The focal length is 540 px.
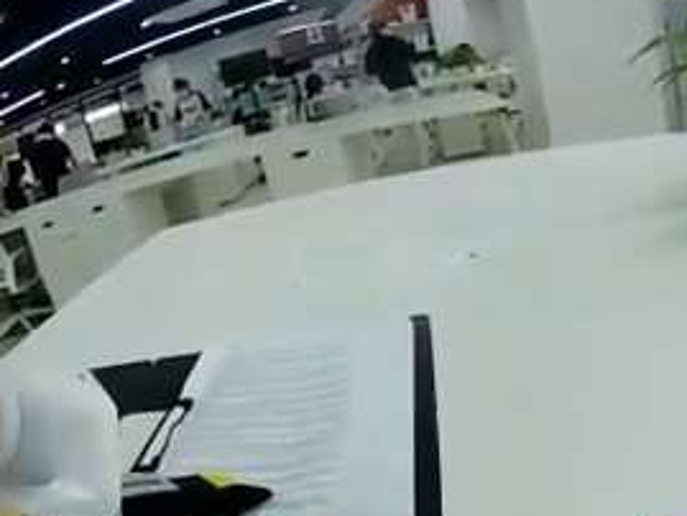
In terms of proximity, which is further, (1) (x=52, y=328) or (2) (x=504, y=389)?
(1) (x=52, y=328)

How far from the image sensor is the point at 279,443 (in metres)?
0.365

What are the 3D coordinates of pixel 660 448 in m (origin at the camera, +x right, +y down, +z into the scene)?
(0.196, 0.113, 0.275)

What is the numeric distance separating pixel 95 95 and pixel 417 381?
6122 mm

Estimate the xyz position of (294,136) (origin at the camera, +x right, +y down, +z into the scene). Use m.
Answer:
(-0.246, -0.626, 2.717)

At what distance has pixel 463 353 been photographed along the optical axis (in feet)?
1.441

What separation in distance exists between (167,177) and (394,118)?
4.086 ft

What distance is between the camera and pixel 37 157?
4388 millimetres

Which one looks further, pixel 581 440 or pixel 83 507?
pixel 581 440

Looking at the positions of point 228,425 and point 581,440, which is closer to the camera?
point 581,440

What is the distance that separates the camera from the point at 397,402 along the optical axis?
1.259ft

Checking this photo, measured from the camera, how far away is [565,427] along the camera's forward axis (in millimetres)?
320

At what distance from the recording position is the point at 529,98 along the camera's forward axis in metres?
2.851

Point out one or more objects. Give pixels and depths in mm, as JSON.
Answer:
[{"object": "folder", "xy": [279, 420], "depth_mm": 394}]

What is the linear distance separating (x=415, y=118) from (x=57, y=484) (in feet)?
7.955

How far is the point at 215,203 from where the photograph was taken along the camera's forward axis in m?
3.940

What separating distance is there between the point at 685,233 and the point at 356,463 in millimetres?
493

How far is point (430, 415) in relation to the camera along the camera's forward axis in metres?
0.369
